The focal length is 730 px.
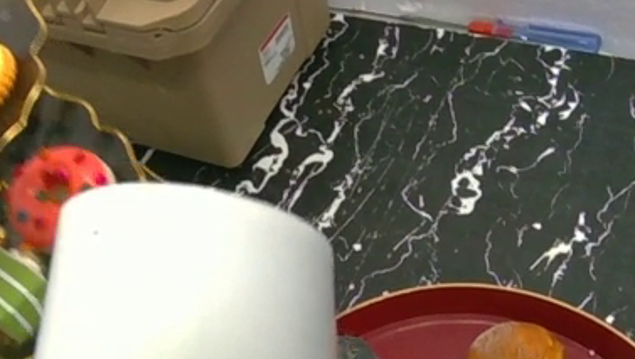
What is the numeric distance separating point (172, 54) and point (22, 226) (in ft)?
0.649

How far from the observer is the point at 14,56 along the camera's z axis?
0.357m

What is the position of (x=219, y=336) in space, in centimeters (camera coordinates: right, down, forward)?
(-1.1, 1.7, 7.8)

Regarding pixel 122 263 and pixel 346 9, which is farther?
pixel 346 9

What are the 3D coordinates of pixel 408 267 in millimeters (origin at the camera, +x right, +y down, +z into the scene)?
(68, 67, 552)

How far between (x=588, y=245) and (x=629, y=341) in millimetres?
98

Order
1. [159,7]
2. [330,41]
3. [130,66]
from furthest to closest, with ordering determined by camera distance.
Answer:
1. [330,41]
2. [130,66]
3. [159,7]

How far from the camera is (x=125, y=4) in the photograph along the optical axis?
19.62 inches

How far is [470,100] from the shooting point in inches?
25.63

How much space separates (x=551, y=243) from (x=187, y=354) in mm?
506

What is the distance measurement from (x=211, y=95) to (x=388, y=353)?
0.768 ft

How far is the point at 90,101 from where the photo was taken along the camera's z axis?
0.643m

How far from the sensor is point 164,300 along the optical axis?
0.078 meters

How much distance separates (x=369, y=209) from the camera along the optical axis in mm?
593

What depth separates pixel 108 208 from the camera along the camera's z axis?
8.5 cm

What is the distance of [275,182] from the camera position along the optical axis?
24.71 inches

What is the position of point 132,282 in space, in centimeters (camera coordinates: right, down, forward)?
(-2.0, 1.1, 7.9)

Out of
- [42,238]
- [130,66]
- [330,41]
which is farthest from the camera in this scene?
[330,41]

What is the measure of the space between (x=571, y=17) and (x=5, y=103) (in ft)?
1.678

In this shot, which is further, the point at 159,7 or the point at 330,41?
the point at 330,41

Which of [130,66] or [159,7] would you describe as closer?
[159,7]

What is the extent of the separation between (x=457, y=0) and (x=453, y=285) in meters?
0.328

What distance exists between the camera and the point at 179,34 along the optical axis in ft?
1.626
